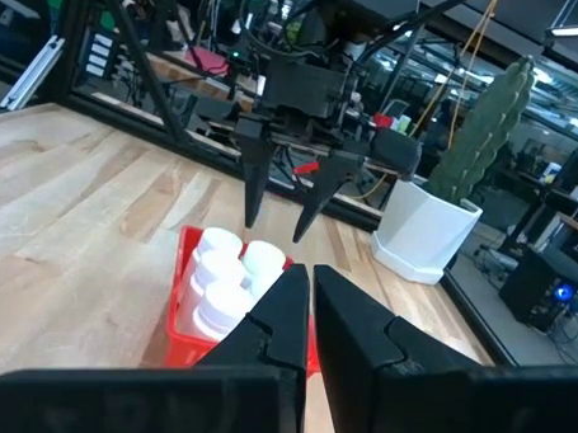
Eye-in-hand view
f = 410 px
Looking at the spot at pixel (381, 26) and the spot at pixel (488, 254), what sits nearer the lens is the spot at pixel (381, 26).
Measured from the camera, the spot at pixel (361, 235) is 74.4 centimetres away.
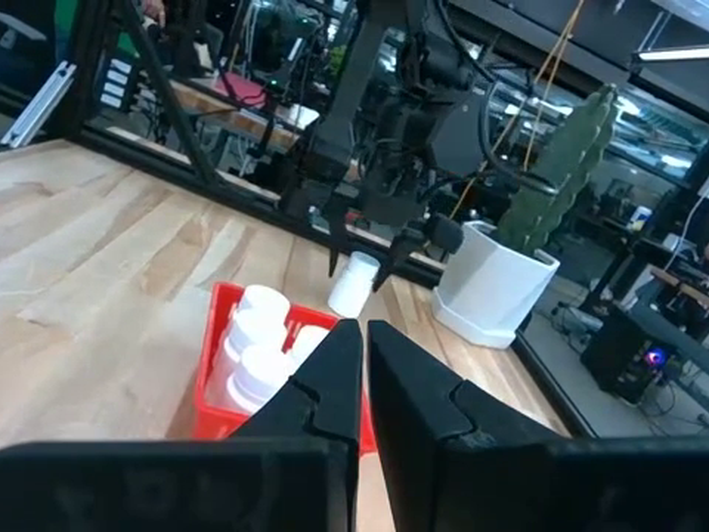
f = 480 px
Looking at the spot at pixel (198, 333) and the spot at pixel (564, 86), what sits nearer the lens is the spot at pixel (198, 333).
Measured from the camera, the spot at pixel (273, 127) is 165.6 centimetres away.
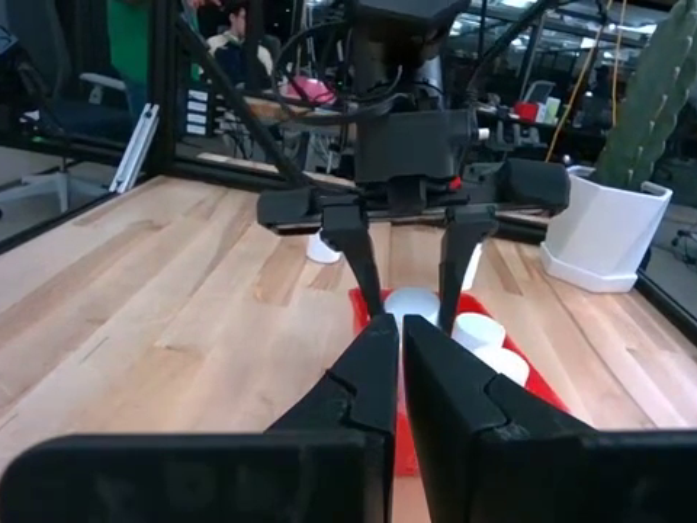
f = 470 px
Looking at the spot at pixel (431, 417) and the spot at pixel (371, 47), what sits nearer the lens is the spot at pixel (431, 417).
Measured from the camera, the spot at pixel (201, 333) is 39.3 centimetres away.
